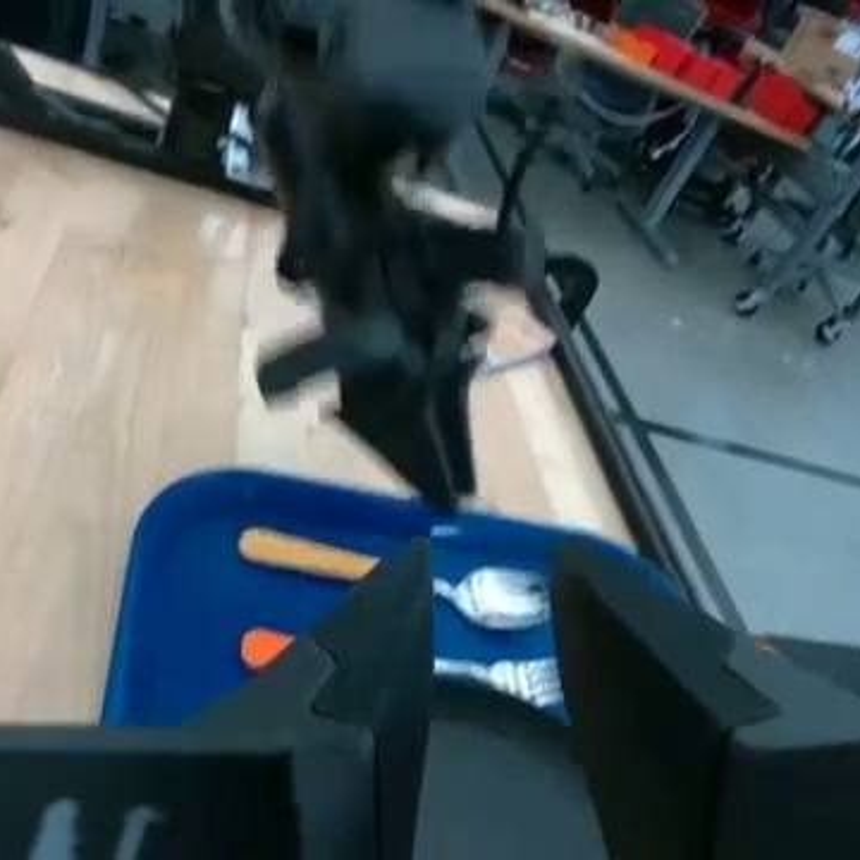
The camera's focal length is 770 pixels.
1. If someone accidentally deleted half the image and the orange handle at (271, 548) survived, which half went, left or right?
Right
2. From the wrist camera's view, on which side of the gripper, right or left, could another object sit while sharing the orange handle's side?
Left
